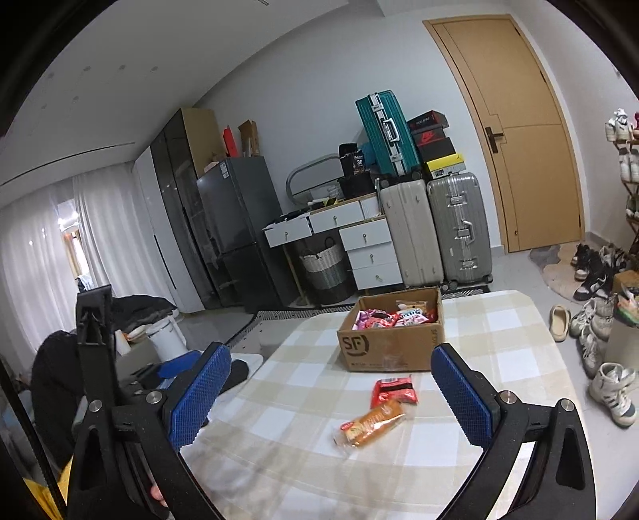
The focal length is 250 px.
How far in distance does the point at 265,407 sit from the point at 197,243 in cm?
273.4

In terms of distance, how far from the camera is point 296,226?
2.015 m

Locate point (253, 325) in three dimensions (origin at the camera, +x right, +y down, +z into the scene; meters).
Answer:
(-0.766, 0.476, 2.315)

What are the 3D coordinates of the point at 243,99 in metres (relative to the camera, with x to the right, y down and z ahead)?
(-1.026, -2.093, 2.199)

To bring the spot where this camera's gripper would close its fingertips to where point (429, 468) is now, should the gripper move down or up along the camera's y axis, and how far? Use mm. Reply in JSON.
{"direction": "down", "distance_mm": 234}

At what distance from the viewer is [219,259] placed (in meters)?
2.607

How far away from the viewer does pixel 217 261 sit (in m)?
2.638

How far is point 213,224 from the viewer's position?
2.396 meters

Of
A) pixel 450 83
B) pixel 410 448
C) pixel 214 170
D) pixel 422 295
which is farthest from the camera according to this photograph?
pixel 214 170

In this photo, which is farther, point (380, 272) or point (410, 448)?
point (380, 272)

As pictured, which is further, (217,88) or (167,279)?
(167,279)

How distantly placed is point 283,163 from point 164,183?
1.714m

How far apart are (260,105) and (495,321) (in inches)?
114.06

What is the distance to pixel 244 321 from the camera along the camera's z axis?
2483 millimetres

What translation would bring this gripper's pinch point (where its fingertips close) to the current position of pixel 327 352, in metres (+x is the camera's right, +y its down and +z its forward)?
(-0.010, 0.162, 0.504)

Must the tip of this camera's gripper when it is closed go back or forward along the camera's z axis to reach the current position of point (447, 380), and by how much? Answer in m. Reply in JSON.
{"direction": "back", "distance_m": 0.037}

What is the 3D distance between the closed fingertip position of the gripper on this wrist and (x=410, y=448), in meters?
0.304

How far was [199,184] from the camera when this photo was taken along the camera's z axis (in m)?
2.258

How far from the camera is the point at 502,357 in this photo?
0.387 metres

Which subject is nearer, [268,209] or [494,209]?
[494,209]

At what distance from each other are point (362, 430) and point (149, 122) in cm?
370.9

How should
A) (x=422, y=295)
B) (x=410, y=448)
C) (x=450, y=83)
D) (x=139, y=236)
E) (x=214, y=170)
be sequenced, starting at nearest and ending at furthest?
(x=410, y=448), (x=422, y=295), (x=450, y=83), (x=214, y=170), (x=139, y=236)

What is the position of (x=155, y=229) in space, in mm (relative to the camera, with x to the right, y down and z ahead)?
(-2583, -709, 2906)

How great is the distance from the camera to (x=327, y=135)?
2.101 meters

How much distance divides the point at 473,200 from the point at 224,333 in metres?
2.519

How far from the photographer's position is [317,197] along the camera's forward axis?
228.3cm

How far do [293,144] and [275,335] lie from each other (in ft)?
6.170
